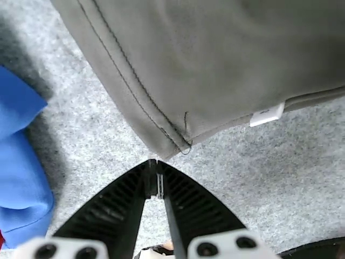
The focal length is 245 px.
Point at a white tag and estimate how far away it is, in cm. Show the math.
Location: (266, 114)
Edges: (249, 122), (283, 109)
Apparent size = √((283 - 249)² + (122 - 109)²) = 36 px
Physical size ≈ 2.0 cm
Distance = focal length × physical size / apparent size = 245 × 2.0 / 36 = 13.6 cm
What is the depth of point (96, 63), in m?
0.13
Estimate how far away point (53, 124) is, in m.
0.16
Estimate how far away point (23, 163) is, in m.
0.15
